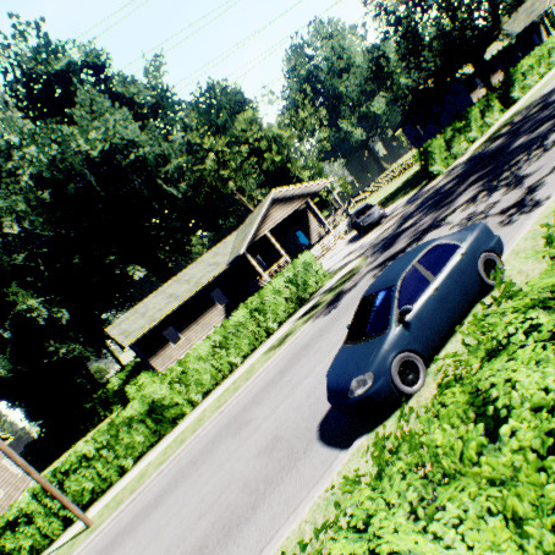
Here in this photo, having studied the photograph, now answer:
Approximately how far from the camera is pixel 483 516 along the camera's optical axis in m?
1.84

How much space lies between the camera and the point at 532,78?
104 ft

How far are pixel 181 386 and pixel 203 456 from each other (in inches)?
253

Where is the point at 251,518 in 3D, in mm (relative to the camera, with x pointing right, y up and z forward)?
(-472, -4428, 6861)

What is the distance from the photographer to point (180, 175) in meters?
46.4

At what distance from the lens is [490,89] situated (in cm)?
3248

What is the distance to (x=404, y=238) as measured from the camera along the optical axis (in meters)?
17.5

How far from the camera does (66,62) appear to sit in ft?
173

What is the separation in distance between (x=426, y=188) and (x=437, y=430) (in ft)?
84.7

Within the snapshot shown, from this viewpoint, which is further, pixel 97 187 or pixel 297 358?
pixel 97 187

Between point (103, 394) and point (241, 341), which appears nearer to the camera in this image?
point (241, 341)

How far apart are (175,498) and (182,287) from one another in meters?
25.5

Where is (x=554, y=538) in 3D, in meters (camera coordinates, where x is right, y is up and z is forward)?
(1.37, -1.29, 1.69)

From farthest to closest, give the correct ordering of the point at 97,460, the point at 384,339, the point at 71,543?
the point at 97,460 > the point at 71,543 > the point at 384,339

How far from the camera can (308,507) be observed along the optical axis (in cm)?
577

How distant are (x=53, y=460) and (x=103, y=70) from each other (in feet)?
151

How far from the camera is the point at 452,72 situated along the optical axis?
3189 centimetres

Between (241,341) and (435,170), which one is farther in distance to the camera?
(435,170)

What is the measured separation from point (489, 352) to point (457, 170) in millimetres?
22905

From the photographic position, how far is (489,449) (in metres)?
1.93

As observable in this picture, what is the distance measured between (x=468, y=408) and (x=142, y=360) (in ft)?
130

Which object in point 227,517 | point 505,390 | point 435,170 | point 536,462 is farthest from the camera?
point 435,170

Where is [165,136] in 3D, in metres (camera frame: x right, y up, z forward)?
(-14.43, 18.33, 55.58)
